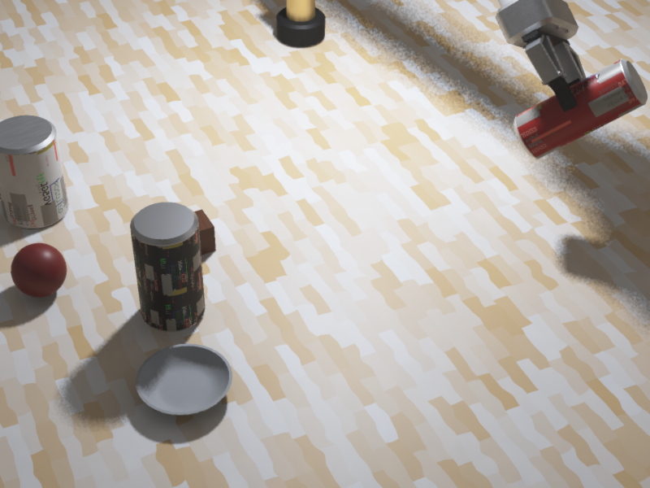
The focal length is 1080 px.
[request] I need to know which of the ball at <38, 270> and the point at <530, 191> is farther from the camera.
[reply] the point at <530, 191>
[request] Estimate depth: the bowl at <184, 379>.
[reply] 105.0 cm
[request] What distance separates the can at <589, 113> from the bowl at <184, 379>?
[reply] 49.5 cm
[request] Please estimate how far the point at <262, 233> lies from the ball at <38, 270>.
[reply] 25.7 cm
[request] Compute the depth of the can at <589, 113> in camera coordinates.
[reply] 112.3 cm
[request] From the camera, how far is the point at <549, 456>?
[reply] 98.9 cm
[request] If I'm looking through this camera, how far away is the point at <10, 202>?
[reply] 120.2 cm
